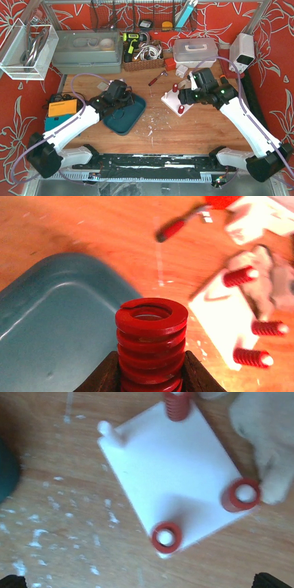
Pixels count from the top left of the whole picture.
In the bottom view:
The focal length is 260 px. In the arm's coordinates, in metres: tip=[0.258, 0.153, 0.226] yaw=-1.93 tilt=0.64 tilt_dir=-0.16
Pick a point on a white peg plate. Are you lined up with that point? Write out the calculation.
White peg plate: pixel (173, 469)
Spot straight below the gripper: (164, 556)
Offset right in the image ≈ 0.008 m
Offset up in the image ≈ 0.092 m
Image right, in the arm's axes = (cos(yaw), sin(yaw)) = (cos(-1.93), sin(-1.93)) = (-0.352, -0.936)
Image up, in the arm's axes = (-sin(yaw), cos(yaw)) = (0.936, -0.352)
Move = offset right × image right + offset up × image up = 0.008 × (-0.352, -0.936) + 0.092 × (0.936, -0.352) = (0.083, -0.040) m
Target = tip + move = (0.258, 0.153) + (0.083, -0.040) = (0.341, 0.113) m
Distance to move = √(0.083² + (-0.040)²) = 0.092 m
Lined up (within 0.02 m)? 0.092 ≥ 0.02, so no
